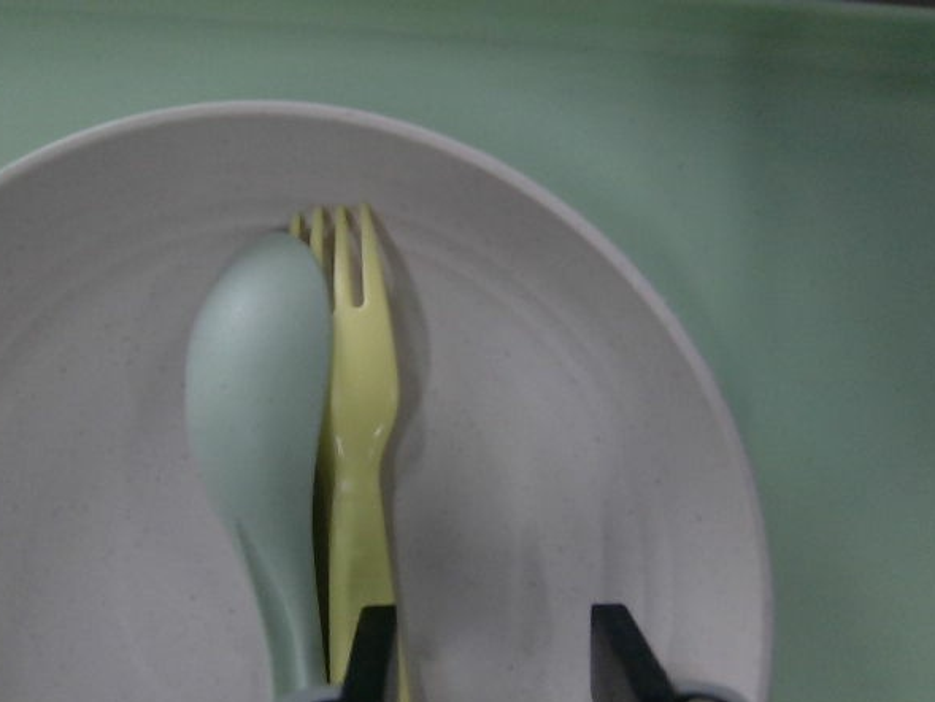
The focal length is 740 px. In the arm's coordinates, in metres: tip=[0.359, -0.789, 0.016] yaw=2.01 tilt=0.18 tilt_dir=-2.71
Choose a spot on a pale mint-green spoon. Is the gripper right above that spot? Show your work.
Pale mint-green spoon: at (261, 348)
Spot straight below the gripper: (490, 636)
Error right in the picture ~ -0.048 m
Error up in the picture ~ 0.065 m
Picture right, in the arm's axes = (cos(yaw), sin(yaw)) = (cos(2.01), sin(2.01)) = (-0.425, 0.905)
Picture up, in the arm's axes = (-sin(yaw), cos(yaw)) = (-0.905, -0.425)
Move = error right * picture right + error up * picture up = -0.048 * (-0.425, 0.905) + 0.065 * (-0.905, -0.425) = (-0.038, -0.071) m
Goal = tip + move = (0.359, -0.789) + (-0.038, -0.071) = (0.321, -0.860) m
Distance to move = sqrt((-0.038)**2 + (-0.071)**2) = 0.081 m
Lined up (within 0.02 m)? 0.081 >= 0.02, so no
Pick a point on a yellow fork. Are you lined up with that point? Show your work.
Yellow fork: at (365, 380)
Spot straight below the gripper: (490, 636)
Error right in the picture ~ -0.026 m
Error up in the picture ~ 0.059 m
Picture right, in the arm's axes = (cos(yaw), sin(yaw)) = (cos(2.01), sin(2.01)) = (-0.425, 0.905)
Picture up, in the arm's axes = (-sin(yaw), cos(yaw)) = (-0.905, -0.425)
Move = error right * picture right + error up * picture up = -0.026 * (-0.425, 0.905) + 0.059 * (-0.905, -0.425) = (-0.042, -0.049) m
Goal = tip + move = (0.359, -0.789) + (-0.042, -0.049) = (0.317, -0.838) m
Distance to move = sqrt((-0.042)**2 + (-0.049)**2) = 0.065 m
Lined up (within 0.02 m)? 0.065 >= 0.02, so no
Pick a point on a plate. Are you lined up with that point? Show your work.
Plate: at (570, 469)
Spot straight below the gripper: (490, 636)
Error right in the picture ~ 0.019 m
Error up in the picture ~ 0.038 m
Picture right, in the arm's axes = (cos(yaw), sin(yaw)) = (cos(2.01), sin(2.01)) = (-0.425, 0.905)
Picture up, in the arm's axes = (-sin(yaw), cos(yaw)) = (-0.905, -0.425)
Move = error right * picture right + error up * picture up = 0.019 * (-0.425, 0.905) + 0.038 * (-0.905, -0.425) = (-0.042, 0.001) m
Goal = tip + move = (0.359, -0.789) + (-0.042, 0.001) = (0.317, -0.788) m
Distance to move = sqrt((-0.042)**2 + 0.001**2) = 0.042 m
Lined up (within 0.02 m)? 0.042 >= 0.02, so no
